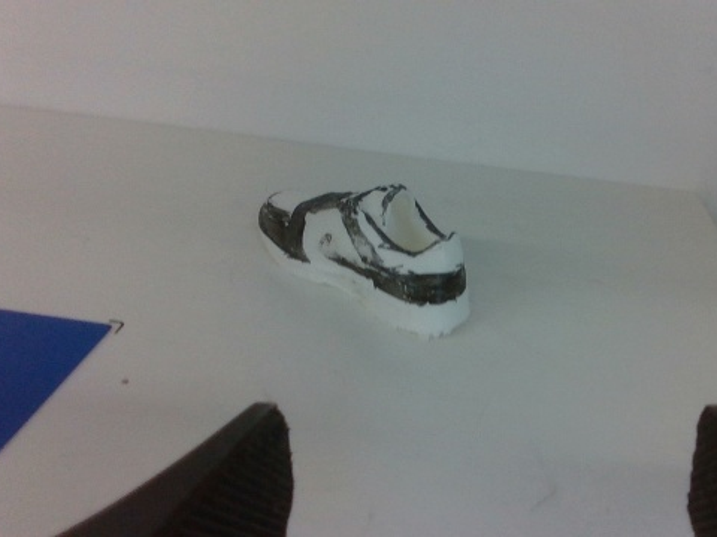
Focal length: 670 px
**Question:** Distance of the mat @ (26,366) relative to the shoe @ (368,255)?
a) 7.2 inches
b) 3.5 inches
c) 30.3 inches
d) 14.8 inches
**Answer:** a

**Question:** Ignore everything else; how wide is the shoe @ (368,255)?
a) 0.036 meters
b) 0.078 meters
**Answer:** b

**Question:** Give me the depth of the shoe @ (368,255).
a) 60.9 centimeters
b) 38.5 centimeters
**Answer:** b

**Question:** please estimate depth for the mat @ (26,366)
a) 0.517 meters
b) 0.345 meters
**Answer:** b

